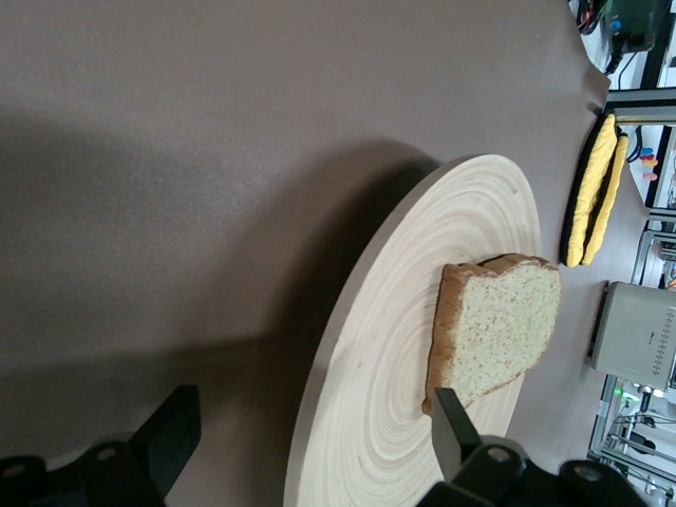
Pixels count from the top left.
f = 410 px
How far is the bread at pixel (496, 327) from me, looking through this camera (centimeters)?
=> 32 cm
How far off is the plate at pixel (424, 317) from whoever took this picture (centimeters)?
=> 28 cm
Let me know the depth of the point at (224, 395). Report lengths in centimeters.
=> 18 cm
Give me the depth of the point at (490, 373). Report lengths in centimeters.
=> 33 cm
